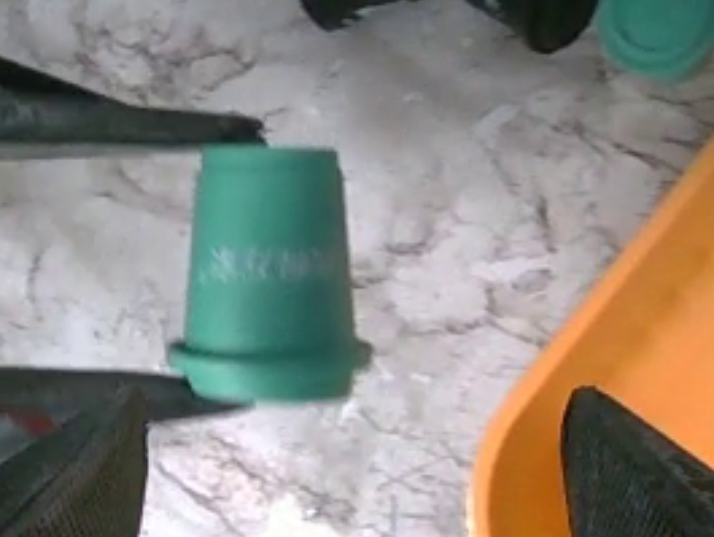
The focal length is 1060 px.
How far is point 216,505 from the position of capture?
40.1 cm

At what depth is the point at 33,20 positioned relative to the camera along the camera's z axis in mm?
461

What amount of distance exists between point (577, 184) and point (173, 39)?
6.97 inches

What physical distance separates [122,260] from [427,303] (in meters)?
0.132

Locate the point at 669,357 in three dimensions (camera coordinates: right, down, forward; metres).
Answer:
(0.099, 0.028, 0.334)

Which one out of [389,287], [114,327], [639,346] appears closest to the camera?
[639,346]

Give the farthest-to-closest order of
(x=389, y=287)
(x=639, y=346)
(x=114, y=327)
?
(x=114, y=327) → (x=389, y=287) → (x=639, y=346)

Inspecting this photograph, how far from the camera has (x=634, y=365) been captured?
33.5 cm

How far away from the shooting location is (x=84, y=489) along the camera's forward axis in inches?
4.49

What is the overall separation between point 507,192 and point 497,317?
4.3cm

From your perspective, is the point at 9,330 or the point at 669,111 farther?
the point at 9,330

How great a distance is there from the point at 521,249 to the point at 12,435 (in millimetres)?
220

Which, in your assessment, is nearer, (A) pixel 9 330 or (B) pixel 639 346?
(B) pixel 639 346

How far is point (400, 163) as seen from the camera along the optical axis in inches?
15.12

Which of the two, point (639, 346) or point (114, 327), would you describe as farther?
point (114, 327)

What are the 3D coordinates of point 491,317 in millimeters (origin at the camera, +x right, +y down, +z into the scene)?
(47, 17, 365)

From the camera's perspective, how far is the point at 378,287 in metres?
0.383

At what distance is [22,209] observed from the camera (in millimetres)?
453

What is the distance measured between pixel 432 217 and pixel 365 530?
0.114 meters

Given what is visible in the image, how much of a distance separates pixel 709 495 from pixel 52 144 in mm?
121

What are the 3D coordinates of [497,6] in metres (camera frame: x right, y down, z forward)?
(0.046, -0.086, 0.349)

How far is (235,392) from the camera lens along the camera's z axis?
0.578 feet

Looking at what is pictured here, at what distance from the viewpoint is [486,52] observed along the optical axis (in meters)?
0.374
